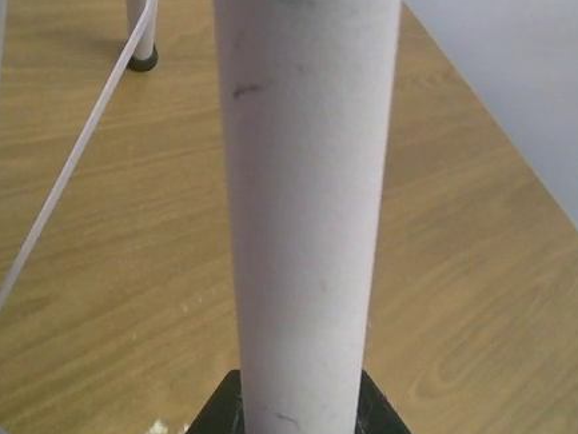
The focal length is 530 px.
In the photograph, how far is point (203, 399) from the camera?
0.245 m

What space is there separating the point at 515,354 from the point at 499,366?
22 millimetres

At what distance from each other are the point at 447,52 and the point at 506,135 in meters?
0.135

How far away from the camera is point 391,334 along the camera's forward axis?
31.8cm

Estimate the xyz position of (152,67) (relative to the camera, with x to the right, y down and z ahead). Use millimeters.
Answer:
(-86, -95, 333)

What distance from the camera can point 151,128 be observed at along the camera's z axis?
0.308 m

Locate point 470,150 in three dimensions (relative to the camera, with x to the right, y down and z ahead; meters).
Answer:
(0.164, -0.060, 0.471)

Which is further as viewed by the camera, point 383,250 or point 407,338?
point 383,250

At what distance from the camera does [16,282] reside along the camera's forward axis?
231mm

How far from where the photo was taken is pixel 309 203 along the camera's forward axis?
43mm

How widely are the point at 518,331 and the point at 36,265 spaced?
1.047 feet

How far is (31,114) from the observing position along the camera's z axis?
0.276 metres

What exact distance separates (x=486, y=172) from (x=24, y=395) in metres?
0.395

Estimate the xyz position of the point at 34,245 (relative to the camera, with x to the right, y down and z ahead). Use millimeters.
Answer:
(-118, 13, 242)

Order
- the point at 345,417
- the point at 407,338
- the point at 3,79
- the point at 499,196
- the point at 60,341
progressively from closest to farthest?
1. the point at 345,417
2. the point at 60,341
3. the point at 3,79
4. the point at 407,338
5. the point at 499,196

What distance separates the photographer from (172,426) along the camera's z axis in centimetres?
23.2

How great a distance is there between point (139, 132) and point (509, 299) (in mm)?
288

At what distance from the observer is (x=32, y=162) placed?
263 millimetres

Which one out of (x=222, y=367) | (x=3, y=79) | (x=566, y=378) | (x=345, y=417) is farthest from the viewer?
(x=566, y=378)

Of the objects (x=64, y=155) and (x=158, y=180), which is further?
(x=158, y=180)

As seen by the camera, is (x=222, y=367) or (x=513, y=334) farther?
(x=513, y=334)

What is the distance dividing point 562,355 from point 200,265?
284 millimetres

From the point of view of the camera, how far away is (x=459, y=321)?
35.3 centimetres
